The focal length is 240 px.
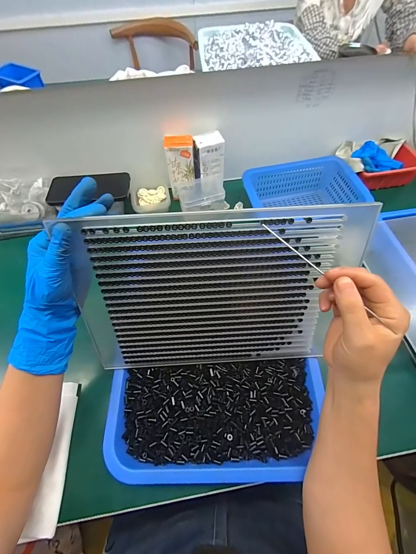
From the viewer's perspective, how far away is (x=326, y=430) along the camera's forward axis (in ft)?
0.861

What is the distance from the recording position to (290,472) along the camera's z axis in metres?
0.295

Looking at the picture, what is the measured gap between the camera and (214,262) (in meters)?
0.265

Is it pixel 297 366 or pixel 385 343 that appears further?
pixel 297 366

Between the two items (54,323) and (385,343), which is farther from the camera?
(54,323)

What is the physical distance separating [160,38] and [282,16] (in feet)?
2.275

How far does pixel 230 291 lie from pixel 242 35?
840 mm

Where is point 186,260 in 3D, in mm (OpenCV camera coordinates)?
(-24, -18, 262)

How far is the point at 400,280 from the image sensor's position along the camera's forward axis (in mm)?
403

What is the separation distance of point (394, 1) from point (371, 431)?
1.519 metres

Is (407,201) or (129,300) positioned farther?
(407,201)

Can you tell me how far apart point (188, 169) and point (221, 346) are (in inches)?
14.54

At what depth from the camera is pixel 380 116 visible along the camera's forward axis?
0.522 meters

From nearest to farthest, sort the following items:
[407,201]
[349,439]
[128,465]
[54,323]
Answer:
[349,439]
[54,323]
[128,465]
[407,201]

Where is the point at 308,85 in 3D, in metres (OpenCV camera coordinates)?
(0.184, -0.353, 0.438)

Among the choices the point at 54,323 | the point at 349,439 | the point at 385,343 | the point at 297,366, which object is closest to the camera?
the point at 385,343

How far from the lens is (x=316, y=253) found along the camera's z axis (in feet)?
0.871

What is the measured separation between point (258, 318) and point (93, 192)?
0.239m

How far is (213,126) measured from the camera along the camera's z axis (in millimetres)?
518

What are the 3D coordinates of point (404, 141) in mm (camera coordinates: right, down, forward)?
(464, -322, 565)

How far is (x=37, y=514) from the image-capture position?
295 millimetres

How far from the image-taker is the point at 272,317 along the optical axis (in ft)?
1.021

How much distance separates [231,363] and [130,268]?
210 millimetres
